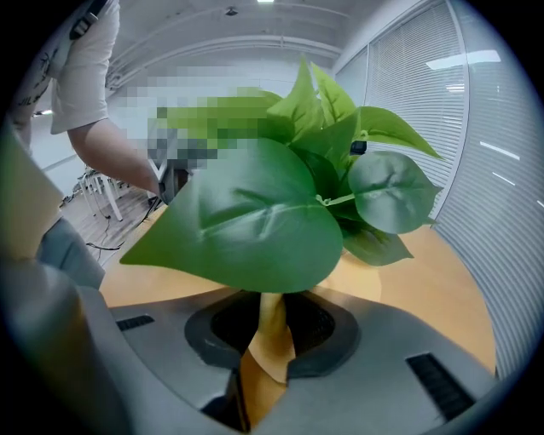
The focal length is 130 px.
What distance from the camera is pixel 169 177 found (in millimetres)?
119

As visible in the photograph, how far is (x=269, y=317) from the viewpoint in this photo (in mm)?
85

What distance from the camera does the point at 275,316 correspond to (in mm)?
87

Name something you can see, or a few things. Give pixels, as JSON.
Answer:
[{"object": "peach-orange cloth", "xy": [270, 327]}, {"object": "large leaf", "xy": [247, 221]}]

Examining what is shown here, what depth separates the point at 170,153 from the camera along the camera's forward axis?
0.109 meters

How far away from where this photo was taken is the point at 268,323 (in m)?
0.085

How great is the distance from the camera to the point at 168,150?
0.107m
